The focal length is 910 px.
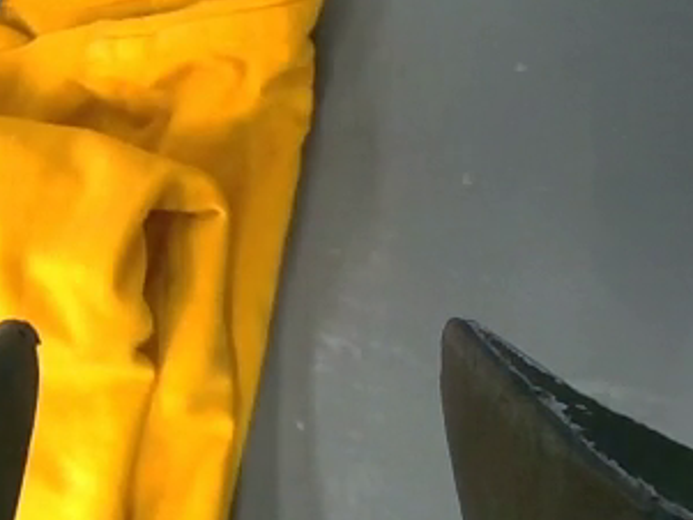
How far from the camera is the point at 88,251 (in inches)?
7.54

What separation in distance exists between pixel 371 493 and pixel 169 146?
102 mm

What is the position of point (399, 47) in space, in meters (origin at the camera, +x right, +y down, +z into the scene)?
(0.012, -0.050, 0.211)

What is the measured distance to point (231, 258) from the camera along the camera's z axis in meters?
0.215

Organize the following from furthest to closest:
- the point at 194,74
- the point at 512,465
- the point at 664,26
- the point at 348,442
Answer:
the point at 348,442, the point at 194,74, the point at 664,26, the point at 512,465

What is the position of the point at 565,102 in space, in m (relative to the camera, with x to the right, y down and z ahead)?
(0.047, -0.034, 0.197)

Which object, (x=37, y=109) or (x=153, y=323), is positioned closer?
(x=153, y=323)

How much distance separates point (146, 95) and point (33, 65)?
0.042 meters

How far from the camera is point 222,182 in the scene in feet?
0.690

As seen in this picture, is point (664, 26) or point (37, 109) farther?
point (37, 109)

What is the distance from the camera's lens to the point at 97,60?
0.222 m

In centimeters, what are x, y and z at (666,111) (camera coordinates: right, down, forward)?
(6.5, -3.0, 18.9)

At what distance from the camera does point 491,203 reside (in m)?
0.208

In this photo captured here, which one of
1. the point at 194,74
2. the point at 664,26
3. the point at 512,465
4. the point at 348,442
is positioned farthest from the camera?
the point at 348,442

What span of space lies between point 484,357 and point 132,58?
13.0 cm

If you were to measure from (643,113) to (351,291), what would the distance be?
80mm

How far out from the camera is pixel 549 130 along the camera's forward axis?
0.200 meters

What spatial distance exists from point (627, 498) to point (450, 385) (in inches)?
2.52

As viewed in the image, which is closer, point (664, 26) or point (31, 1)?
point (664, 26)

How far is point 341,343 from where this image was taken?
0.760 ft

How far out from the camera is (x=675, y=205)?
0.191m

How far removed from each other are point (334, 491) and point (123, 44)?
0.416 feet

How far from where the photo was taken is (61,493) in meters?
0.218
